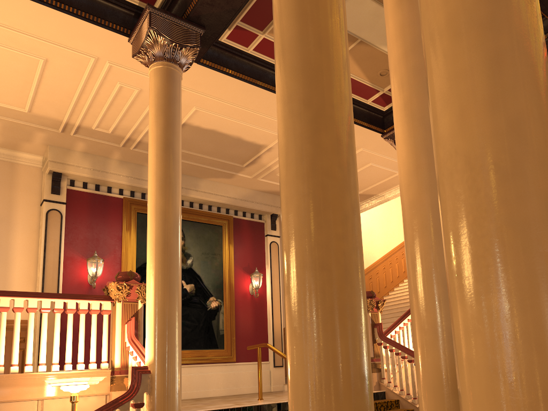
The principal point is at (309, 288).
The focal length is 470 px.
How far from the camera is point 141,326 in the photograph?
574cm

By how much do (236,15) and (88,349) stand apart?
6.28m

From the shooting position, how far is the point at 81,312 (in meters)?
5.43

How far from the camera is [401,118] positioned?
2606 mm

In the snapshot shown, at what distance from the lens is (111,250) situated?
9.28 metres

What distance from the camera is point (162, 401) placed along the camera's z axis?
450 cm

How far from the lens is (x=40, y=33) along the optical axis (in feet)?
19.2

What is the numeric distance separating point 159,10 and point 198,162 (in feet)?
15.3

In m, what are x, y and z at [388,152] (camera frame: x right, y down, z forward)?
(1.59, -2.83, 9.67)

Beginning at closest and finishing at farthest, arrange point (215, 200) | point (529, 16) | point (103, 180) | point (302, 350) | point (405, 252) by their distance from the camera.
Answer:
point (529, 16) < point (302, 350) < point (405, 252) < point (103, 180) < point (215, 200)

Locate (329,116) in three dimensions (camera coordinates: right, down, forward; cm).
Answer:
(7, -72, 196)

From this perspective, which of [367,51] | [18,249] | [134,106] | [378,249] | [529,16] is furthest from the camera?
[378,249]

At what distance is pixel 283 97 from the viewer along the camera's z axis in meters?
2.04

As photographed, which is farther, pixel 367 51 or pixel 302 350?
pixel 367 51

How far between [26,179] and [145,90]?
11.2ft

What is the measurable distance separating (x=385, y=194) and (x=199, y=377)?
6381 mm

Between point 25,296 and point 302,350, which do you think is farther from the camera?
point 25,296

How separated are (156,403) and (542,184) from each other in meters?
4.12

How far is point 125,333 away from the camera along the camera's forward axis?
5.62 metres

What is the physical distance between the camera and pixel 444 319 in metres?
2.32

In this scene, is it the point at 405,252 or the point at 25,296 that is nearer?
the point at 405,252

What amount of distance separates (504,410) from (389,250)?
13933 mm

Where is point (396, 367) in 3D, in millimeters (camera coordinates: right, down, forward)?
(1612, 1467, 8643)
